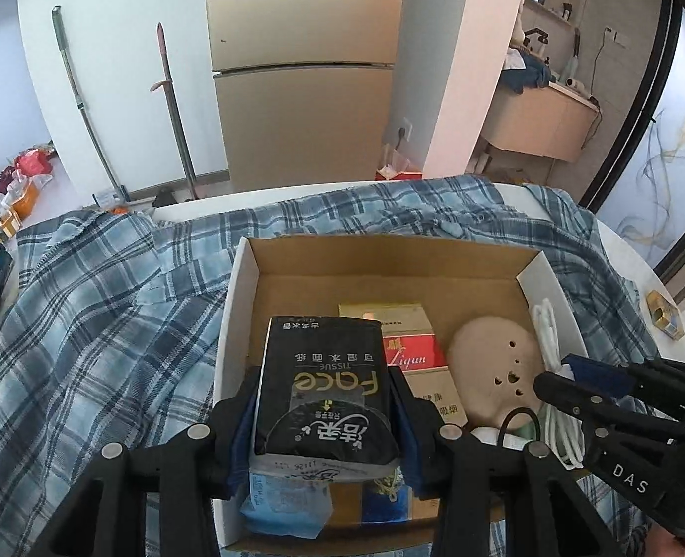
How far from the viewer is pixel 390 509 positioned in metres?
0.12

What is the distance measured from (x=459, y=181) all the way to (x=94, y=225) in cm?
39.5

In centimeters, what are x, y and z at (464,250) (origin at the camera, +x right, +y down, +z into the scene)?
(9.4, -2.2, 22.1)

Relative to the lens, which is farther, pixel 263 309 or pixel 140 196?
pixel 140 196

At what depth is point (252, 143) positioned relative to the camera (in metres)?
0.86

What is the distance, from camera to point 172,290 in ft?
0.68

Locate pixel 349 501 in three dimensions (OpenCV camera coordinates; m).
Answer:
(0.005, 0.110, 0.123)

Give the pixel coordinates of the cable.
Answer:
[549,327]

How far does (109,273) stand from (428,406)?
24.8 cm

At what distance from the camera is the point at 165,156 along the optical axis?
1.24m

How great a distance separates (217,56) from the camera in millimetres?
603

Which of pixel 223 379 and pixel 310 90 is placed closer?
pixel 223 379

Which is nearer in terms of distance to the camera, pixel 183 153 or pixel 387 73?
pixel 387 73

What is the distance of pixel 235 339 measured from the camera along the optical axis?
0.530 ft

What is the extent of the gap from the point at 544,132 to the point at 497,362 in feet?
5.02

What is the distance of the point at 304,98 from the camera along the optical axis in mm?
781

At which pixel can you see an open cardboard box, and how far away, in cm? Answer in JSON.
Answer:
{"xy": [376, 247], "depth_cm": 21.4}

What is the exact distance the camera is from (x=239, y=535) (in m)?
0.10

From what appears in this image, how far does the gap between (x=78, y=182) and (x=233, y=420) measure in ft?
5.90

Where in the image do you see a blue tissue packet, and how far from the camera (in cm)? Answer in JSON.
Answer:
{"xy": [287, 506], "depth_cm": 10.2}
